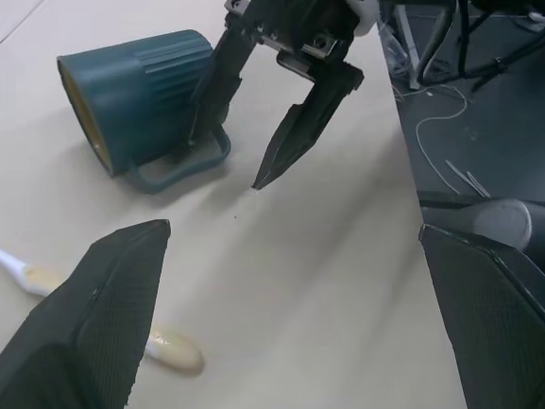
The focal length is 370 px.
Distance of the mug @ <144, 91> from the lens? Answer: about 0.229 meters
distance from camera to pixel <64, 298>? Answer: about 0.061 meters
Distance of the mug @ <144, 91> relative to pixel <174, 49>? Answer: about 0.035 meters
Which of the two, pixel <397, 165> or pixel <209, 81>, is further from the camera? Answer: pixel <397, 165>
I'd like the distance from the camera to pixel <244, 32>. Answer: about 0.218 meters
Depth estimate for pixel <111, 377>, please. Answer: about 0.065 meters
